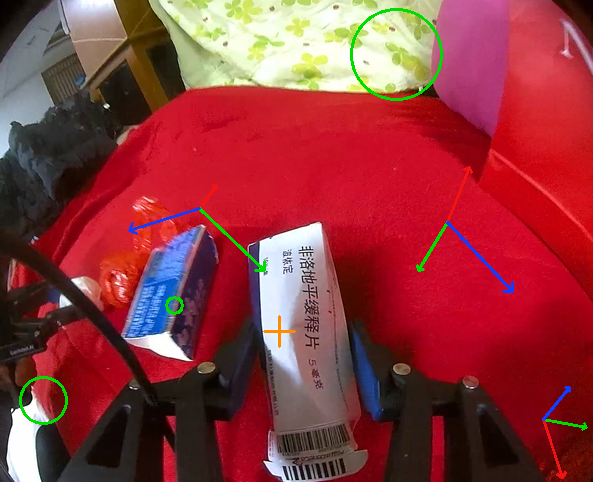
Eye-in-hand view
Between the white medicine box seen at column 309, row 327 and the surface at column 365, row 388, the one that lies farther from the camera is the white medicine box seen at column 309, row 327.
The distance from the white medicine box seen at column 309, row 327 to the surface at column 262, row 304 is 2.5 cm.
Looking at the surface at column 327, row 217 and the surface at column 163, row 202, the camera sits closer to the surface at column 327, row 217.
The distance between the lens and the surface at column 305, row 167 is 25.6 cm.
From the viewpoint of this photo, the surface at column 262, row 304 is 10.8 cm away.
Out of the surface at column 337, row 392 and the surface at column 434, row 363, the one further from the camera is the surface at column 434, row 363.
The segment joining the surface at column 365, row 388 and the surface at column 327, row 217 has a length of 14.3 cm.
